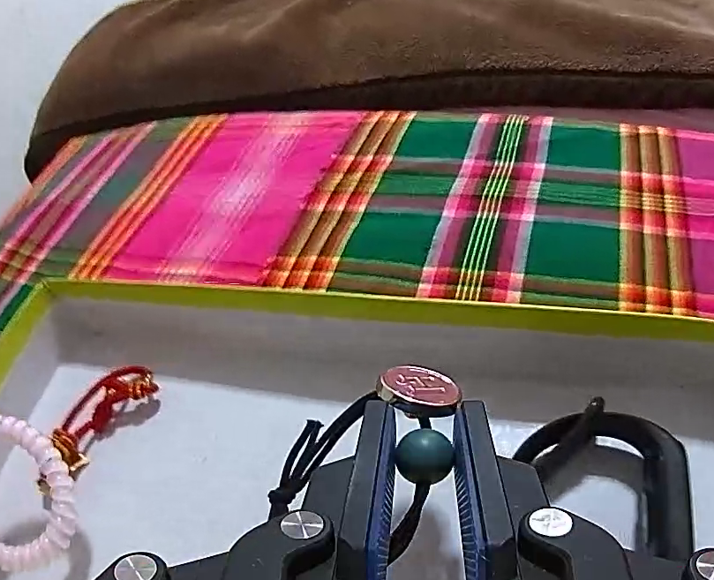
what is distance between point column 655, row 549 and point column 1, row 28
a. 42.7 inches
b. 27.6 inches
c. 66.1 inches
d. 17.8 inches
c

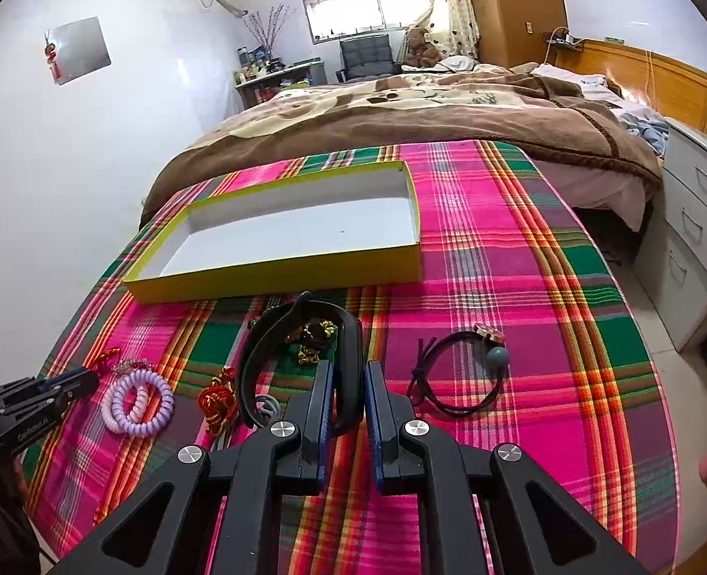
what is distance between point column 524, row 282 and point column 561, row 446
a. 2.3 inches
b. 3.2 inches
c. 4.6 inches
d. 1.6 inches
c

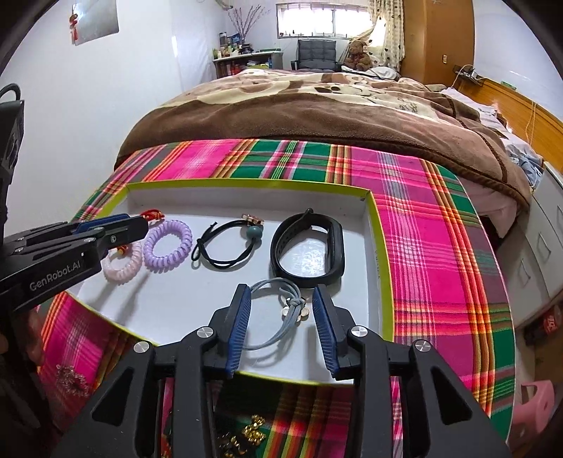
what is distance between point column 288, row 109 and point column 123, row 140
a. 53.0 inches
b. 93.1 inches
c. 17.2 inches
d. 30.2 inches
a

